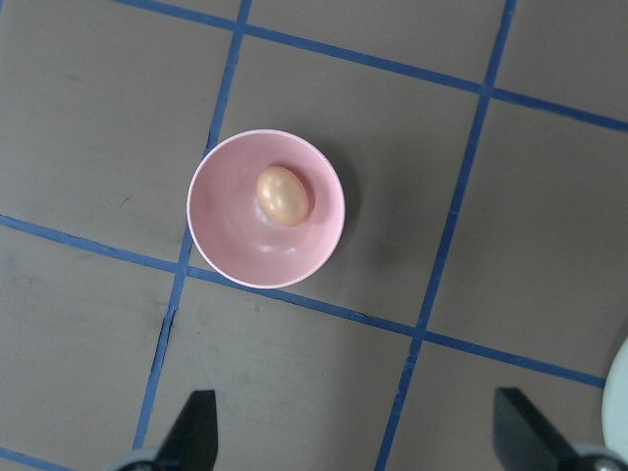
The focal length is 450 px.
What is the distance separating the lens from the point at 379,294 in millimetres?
443

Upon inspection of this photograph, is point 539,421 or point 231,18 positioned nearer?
point 539,421

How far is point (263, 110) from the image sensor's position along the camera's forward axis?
0.439 meters

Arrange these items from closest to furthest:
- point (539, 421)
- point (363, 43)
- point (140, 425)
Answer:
point (539, 421)
point (363, 43)
point (140, 425)

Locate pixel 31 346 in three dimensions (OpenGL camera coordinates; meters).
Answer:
(-0.294, -0.115, -0.464)

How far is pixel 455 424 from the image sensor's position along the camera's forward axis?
1.463ft

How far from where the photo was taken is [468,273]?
0.437 meters

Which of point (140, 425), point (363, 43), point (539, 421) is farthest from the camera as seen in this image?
point (140, 425)

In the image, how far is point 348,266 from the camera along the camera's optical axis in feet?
1.455

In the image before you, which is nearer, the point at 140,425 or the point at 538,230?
the point at 538,230

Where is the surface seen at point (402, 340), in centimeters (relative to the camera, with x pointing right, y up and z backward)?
(8.3, -10.4, -44.4)

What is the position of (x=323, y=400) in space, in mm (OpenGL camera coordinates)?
(5, -165, -451)

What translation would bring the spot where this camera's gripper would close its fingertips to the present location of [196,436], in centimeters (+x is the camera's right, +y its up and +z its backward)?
(-4.5, 0.3, 3.7)

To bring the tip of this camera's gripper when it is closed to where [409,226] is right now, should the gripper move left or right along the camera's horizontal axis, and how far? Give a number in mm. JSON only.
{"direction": "right", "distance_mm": 76}

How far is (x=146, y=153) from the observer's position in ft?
1.464

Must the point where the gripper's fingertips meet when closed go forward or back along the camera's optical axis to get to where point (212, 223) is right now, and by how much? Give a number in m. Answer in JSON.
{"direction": "forward", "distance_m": 0.257}

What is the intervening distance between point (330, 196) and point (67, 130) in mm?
272

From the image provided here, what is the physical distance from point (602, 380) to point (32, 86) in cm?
62.7

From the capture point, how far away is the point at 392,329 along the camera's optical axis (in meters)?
0.444

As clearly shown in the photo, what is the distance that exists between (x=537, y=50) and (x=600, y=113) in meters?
0.083

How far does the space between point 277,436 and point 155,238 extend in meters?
0.232

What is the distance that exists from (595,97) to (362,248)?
25.9 centimetres

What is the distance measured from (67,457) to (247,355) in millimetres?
221

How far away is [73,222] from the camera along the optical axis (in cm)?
45.4

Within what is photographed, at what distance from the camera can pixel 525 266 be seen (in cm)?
43.4

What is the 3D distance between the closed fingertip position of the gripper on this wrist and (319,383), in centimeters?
30.4

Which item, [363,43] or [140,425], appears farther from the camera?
[140,425]
